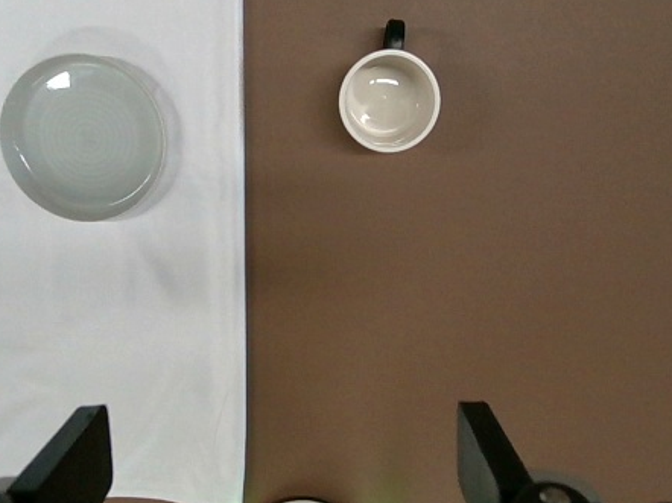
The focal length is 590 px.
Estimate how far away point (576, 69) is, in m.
0.619
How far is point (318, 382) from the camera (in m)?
0.704
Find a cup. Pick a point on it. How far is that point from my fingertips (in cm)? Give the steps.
Where the fingertips would meet: at (284, 414), depth: about 16.4 cm
Cup: at (388, 91), depth: about 63.0 cm
Forward = object depth - fingertip depth = 63.0 - 16.4 = 46.6 cm
Right of the fingertips: about 8.1 cm
Down from the fingertips: about -17.5 cm
Straight-line distance = sqrt(forward^2 + right^2 + down^2) = sqrt(46.6^2 + 8.1^2 + (-17.5)^2) = 50.4 cm
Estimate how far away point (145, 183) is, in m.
0.656
